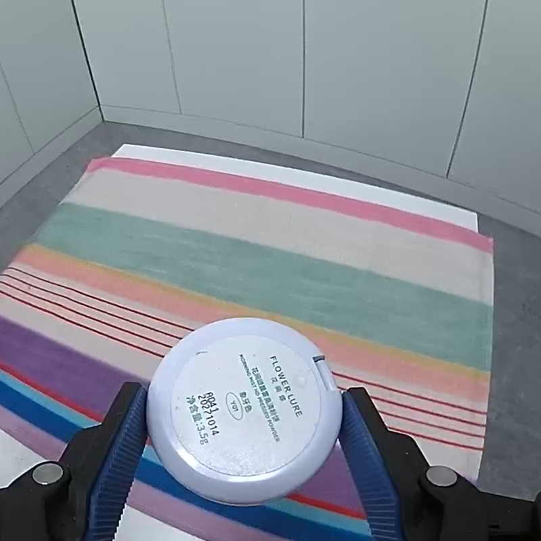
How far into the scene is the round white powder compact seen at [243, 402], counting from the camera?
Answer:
4.3 in.
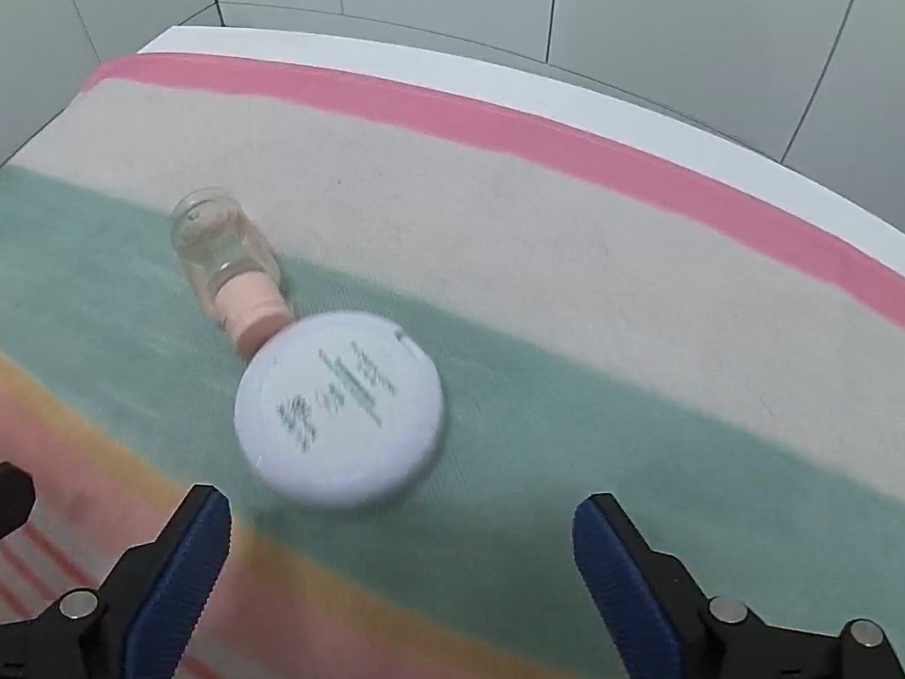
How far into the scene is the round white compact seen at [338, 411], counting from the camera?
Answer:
5.4 in.
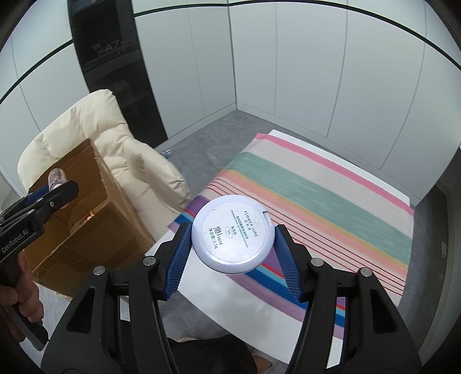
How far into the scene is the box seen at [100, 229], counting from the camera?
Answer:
8.6 in.
